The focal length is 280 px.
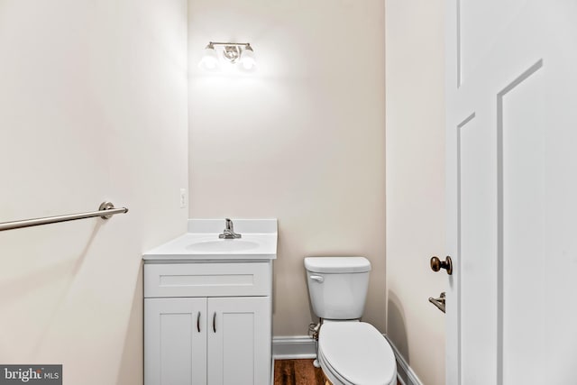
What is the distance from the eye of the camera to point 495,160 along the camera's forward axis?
0.55 meters

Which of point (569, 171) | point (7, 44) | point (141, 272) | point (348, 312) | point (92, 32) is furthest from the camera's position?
point (348, 312)

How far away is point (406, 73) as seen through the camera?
1601 mm

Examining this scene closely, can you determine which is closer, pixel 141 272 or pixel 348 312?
pixel 141 272

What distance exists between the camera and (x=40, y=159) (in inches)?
28.4

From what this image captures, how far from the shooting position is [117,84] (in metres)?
1.05

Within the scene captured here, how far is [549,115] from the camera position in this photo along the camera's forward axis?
422 millimetres

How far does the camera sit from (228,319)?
1.28 metres

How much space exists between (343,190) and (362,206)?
0.17 metres

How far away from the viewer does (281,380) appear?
1.63m

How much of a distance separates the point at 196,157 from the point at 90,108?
0.99 m

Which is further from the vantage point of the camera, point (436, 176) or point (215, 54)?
point (215, 54)

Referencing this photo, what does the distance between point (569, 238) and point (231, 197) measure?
1.70 m

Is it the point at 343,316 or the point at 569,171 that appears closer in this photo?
the point at 569,171

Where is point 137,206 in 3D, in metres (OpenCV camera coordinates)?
(-0.66, 0.06, 1.23)

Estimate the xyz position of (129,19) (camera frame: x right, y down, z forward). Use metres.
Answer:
(-0.65, -0.71, 1.14)

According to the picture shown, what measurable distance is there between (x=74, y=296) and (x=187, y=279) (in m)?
0.48

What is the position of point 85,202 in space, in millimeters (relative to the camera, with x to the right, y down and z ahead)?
(-647, 32, 888)

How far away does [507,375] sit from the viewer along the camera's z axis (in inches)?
20.4

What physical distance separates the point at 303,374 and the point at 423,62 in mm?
1870

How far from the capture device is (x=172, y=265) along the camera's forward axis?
4.18 feet

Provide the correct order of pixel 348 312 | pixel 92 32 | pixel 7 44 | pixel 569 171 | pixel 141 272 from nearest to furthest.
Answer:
pixel 569 171 → pixel 7 44 → pixel 92 32 → pixel 141 272 → pixel 348 312

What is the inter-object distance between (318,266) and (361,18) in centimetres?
170
